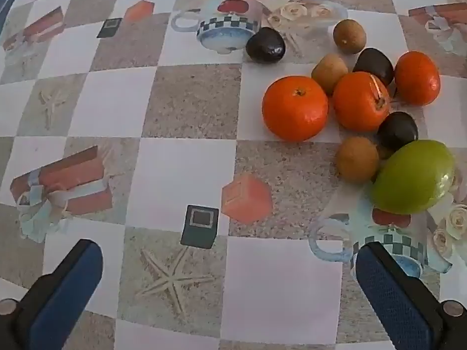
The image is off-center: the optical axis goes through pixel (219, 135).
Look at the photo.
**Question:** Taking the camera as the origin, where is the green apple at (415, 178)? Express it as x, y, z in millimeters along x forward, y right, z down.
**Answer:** (139, 100, 14)

